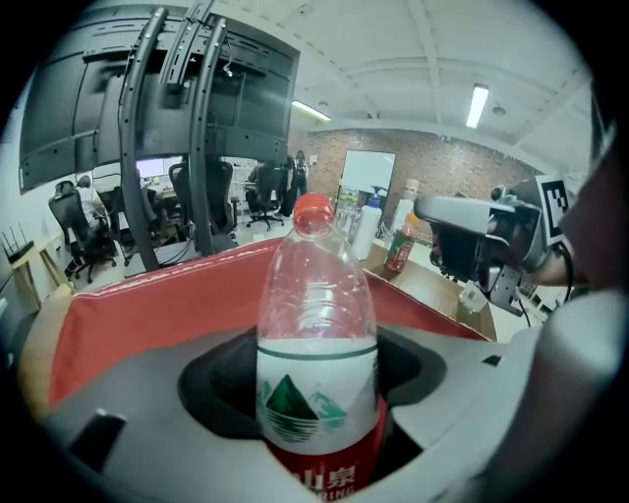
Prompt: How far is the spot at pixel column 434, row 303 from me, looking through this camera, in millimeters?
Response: 278

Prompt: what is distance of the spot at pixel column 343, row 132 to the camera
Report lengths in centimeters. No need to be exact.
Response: 372

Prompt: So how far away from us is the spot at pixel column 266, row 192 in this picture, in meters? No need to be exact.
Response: 2.28

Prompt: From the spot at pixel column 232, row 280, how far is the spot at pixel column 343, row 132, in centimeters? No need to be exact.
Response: 504

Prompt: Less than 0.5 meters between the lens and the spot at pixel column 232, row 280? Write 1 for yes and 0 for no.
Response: 1

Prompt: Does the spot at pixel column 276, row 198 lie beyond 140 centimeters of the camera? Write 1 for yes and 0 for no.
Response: 1

